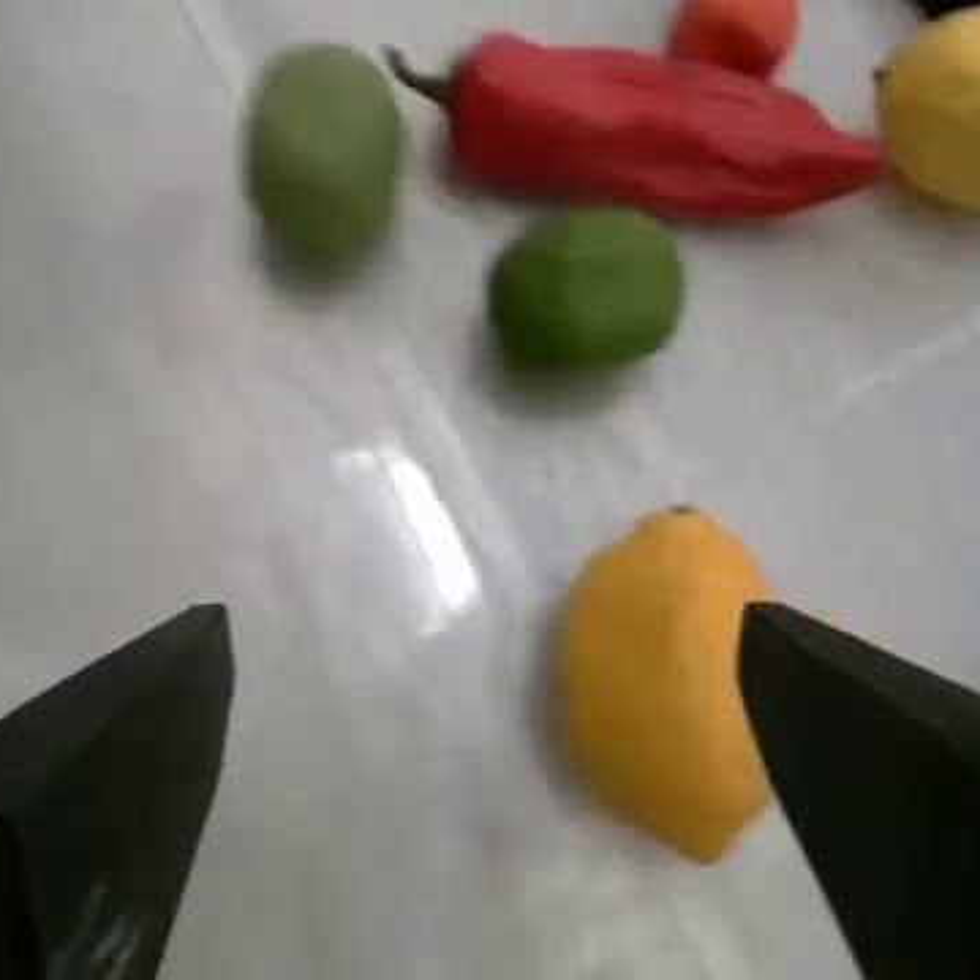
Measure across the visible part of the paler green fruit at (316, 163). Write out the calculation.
Physical size ≈ 4.1 cm
Edge pixels: (249, 163), (401, 163)
Size in pixels = 401 - 249 = 152 px
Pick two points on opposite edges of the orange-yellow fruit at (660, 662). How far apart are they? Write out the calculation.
Physical size ≈ 8.1 cm
Edge pixels: (660, 510), (660, 842)
Size in pixels = 842 - 510 = 332 px
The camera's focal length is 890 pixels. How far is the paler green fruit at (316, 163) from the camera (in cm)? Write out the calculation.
Depth = focal length * physical size / size in pixels = 890 * 4.1 / 152 = 24.0 cm
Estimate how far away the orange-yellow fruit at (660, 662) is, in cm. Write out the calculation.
Depth = focal length * physical size / size in pixels = 890 * 8.1 / 332 = 21.7 cm
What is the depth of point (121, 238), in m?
0.262
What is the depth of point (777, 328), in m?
0.269
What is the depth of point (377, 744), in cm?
23.0
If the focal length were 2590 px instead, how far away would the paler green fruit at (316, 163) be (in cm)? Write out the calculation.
Depth = focal length * physical size / size in pixels = 2590 * 4.1 / 152 = 69.9 cm
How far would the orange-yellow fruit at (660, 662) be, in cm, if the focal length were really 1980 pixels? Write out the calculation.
Depth = focal length * physical size / size in pixels = 1980 * 8.1 / 332 = 48.3 cm
